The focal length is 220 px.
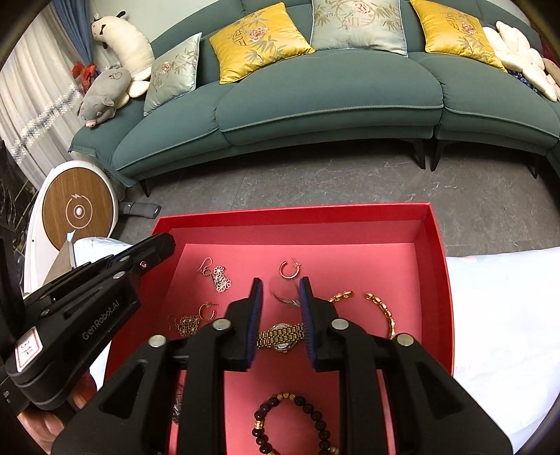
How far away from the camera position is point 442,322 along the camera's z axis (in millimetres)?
86

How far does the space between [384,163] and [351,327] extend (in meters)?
0.817

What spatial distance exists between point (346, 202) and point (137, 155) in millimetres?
883

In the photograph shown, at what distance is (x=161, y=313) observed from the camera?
182 mm

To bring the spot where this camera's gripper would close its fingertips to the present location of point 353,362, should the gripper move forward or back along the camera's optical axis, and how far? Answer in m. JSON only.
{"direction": "back", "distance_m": 0.076}

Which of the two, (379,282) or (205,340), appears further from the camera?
(379,282)

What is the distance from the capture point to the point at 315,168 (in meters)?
0.827

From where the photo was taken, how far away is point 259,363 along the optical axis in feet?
0.450

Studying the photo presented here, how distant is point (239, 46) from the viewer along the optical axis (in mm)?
674

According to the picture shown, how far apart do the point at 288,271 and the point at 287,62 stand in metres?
0.786

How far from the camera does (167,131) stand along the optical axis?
67.9 centimetres

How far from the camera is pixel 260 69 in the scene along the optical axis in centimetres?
68.4

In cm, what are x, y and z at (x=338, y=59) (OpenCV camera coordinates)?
(19.3, -55.7, 53.8)

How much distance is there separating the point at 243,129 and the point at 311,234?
1.800 feet

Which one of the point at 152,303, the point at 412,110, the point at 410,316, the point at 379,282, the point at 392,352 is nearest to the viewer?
the point at 392,352

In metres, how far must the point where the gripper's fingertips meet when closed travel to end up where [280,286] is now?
0.043

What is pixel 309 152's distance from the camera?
0.902 meters

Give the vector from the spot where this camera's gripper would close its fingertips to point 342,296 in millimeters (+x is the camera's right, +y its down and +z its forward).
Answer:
(45, 14, 19)

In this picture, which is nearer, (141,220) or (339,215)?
(339,215)

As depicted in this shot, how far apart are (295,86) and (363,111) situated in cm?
20.3

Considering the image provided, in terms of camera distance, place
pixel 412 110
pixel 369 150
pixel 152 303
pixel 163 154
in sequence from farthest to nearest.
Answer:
pixel 369 150 > pixel 163 154 > pixel 412 110 > pixel 152 303

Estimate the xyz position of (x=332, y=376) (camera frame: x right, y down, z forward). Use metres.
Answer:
(0.036, 0.102, 0.118)

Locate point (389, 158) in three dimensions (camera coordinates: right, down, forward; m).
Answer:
(0.431, -0.273, 0.747)

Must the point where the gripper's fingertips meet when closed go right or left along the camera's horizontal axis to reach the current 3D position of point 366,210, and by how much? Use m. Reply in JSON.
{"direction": "right", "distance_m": 0.058}

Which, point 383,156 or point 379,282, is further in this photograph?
point 383,156

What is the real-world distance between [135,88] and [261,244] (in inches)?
53.88

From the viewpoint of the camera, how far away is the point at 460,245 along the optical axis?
1.542 ft
